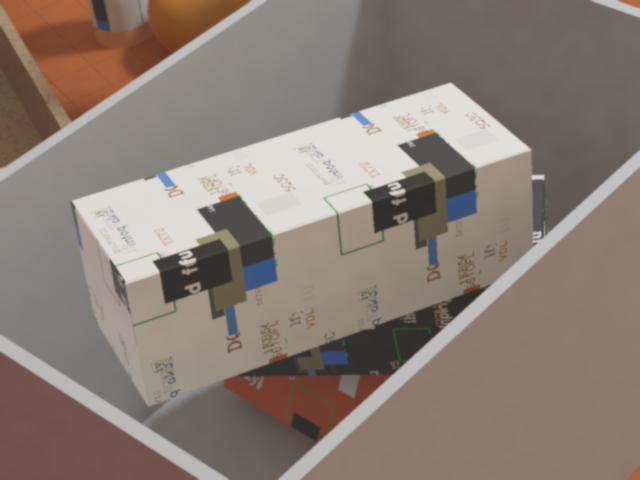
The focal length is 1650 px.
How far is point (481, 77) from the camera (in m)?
0.988
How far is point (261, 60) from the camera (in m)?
0.942
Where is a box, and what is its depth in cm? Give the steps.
Location: (303, 239)
Edges: (92, 309), (531, 172)
Span in the image = sqrt((531 - 92)^2 + (309 - 172)^2) = 460 px
Actual span: about 22.4 cm
Distance from the camera = focal length * actual span / span in the image = 1650 * 22.4 / 460 = 80.3 cm
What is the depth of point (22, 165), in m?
0.831
